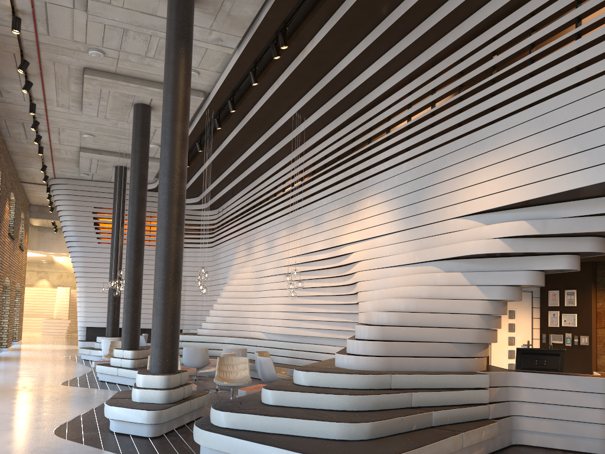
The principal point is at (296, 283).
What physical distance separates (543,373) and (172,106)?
598cm

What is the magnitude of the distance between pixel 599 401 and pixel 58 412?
285 inches

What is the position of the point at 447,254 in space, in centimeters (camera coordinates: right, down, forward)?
(198, -38, 681)

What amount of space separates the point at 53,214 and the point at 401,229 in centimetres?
2044

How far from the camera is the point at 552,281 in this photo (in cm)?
884

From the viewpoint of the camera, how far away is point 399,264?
25.9 feet

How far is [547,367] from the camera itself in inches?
271

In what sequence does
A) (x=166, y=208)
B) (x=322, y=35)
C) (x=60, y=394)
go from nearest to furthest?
(x=166, y=208), (x=322, y=35), (x=60, y=394)

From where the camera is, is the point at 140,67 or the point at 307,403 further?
the point at 140,67

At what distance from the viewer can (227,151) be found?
1361cm

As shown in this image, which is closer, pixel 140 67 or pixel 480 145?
pixel 480 145

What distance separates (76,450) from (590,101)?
6381 millimetres

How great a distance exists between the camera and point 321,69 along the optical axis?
29.4 feet

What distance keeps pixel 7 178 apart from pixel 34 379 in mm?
7442

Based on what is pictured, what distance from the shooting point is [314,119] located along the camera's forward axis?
34.1ft

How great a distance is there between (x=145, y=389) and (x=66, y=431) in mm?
1081

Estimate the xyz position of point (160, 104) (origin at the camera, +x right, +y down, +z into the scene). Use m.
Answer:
(-2.93, -3.87, 11.28)

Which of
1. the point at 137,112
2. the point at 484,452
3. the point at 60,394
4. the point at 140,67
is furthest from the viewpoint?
the point at 137,112

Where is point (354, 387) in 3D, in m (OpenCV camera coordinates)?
(0.64, 1.15, 5.75)

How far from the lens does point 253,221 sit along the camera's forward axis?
580 inches

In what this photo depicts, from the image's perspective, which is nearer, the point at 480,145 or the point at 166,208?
the point at 480,145

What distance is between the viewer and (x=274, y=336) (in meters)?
13.0

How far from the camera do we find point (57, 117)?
12614 mm
